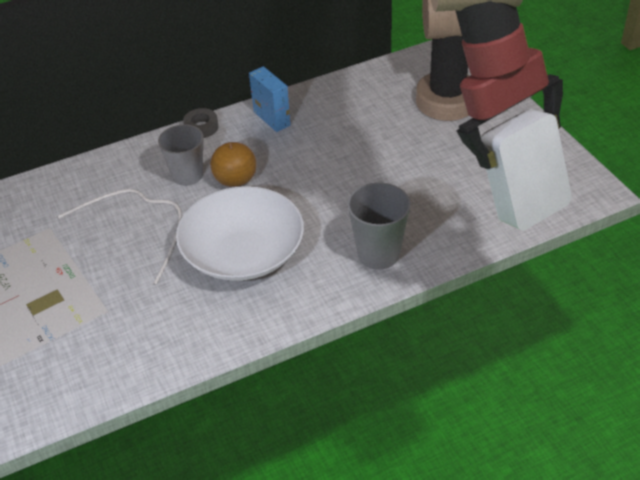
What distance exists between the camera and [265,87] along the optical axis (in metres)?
1.560

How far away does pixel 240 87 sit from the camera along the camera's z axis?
2005 mm

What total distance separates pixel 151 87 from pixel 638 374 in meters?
1.200

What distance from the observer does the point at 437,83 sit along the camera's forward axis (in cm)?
158.5

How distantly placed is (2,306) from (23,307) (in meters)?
0.031

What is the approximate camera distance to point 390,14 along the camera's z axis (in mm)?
2060

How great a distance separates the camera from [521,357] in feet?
6.869

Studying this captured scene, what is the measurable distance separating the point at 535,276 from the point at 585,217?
84.0cm

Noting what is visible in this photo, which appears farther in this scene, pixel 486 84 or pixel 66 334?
pixel 66 334

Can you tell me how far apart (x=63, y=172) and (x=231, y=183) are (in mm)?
294

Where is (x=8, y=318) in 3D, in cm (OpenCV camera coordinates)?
(-44.2, 11.1, 134.2)

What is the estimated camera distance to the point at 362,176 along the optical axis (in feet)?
4.987

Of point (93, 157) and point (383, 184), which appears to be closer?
point (383, 184)

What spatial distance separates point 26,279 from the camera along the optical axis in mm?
1393

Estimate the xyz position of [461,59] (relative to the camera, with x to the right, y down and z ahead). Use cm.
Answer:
(23.1, -29.5, 154.5)

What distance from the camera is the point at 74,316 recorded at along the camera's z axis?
133.9 centimetres
